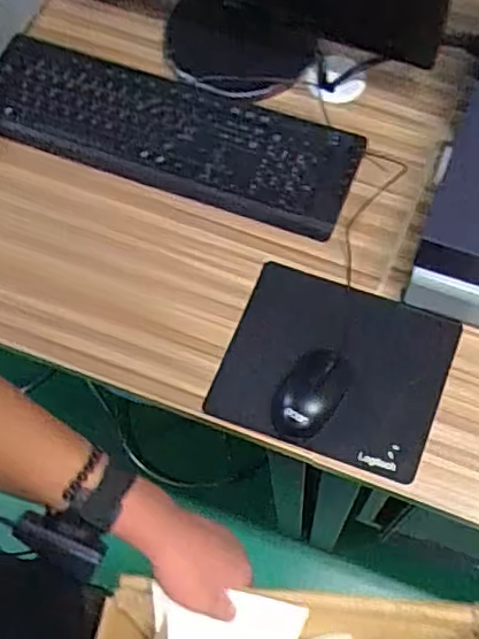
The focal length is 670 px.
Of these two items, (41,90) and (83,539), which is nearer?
(83,539)

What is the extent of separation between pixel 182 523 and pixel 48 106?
0.603 metres

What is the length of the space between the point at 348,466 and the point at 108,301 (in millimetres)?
330

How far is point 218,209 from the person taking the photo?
0.838m

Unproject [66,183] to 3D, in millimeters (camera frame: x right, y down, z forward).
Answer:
(-207, -158, 876)

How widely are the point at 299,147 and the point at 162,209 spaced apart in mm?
178

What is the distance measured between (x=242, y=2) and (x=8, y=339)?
19.36 inches

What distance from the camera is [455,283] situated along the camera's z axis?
2.295ft

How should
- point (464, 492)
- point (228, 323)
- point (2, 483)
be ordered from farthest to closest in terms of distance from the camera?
point (228, 323) → point (464, 492) → point (2, 483)

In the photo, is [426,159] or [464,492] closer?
[464,492]

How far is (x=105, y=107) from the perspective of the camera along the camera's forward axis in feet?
2.931

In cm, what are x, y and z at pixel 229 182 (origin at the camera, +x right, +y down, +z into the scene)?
(-1.0, -15.7, 83.9)

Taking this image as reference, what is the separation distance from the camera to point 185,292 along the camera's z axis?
2.608 ft

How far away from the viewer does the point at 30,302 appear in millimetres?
809

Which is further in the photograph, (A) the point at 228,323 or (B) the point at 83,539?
(A) the point at 228,323

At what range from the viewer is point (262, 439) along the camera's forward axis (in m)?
0.712

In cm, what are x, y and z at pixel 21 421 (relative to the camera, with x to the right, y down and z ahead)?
(-14.9, 7.2, 47.2)

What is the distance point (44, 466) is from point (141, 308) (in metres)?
0.334

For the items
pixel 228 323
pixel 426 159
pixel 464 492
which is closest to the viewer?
pixel 464 492

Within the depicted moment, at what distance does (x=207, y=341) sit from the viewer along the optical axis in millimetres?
766

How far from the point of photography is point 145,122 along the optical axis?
2.899 feet

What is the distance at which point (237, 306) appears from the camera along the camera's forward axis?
2.579 feet

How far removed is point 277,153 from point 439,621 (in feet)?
1.816
